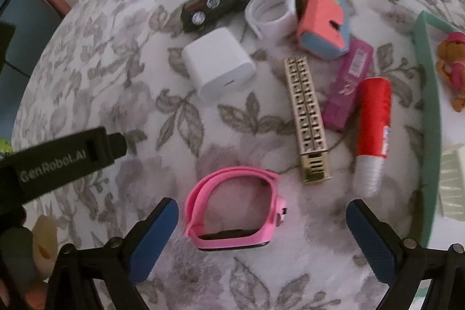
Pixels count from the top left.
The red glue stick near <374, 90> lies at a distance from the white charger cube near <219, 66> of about 10 centimeters.
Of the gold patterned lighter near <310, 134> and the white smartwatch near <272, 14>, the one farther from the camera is the white smartwatch.
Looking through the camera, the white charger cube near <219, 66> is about 12 centimeters away.
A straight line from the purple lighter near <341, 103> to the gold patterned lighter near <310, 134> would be 3 centimeters long.
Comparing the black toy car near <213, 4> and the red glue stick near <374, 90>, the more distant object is the black toy car.
